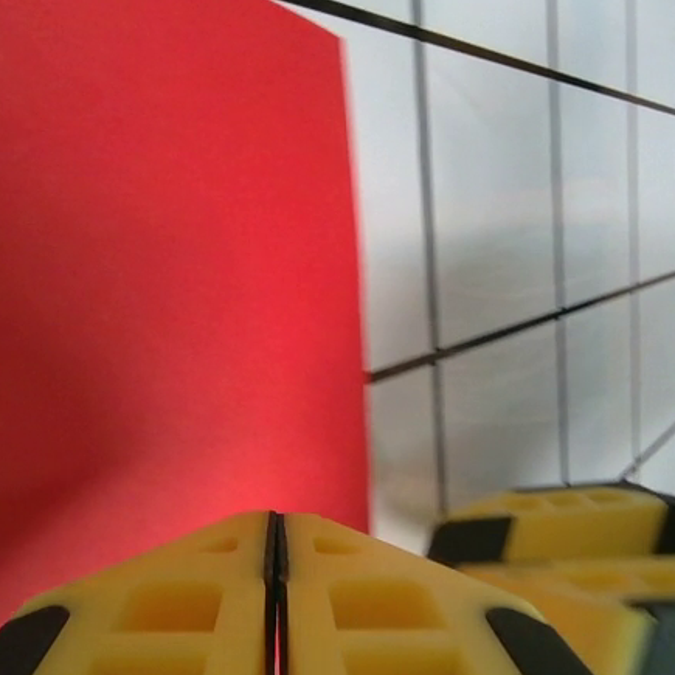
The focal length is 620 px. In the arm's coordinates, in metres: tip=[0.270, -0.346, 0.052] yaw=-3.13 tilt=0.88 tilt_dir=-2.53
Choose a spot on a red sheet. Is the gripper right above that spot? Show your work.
Red sheet: at (138, 134)
Going straight down, the gripper lands at: (135, 487)
Gap right in the picture: about 0.000 m
Gap up in the picture: about 0.070 m
Picture right, in the arm's axes = (cos(yaw), sin(yaw)) = (cos(-3.13), sin(-3.13)) = (-1.000, -0.012)
Picture up, in the arm's axes = (-sin(yaw), cos(yaw)) = (0.012, -1.000)
Move = gap right * picture right + gap up * picture up = 0.000 * (-1.000, -0.012) + 0.070 * (0.012, -1.000) = (0.001, -0.070) m
New position = tip + move = (0.270, -0.346) + (0.001, -0.070) = (0.271, -0.416) m
Distance to move = sqrt(0.001^2 + (-0.070)^2) = 0.070 m
Lined up (within 0.02 m)? 0.070 >= 0.02, so no
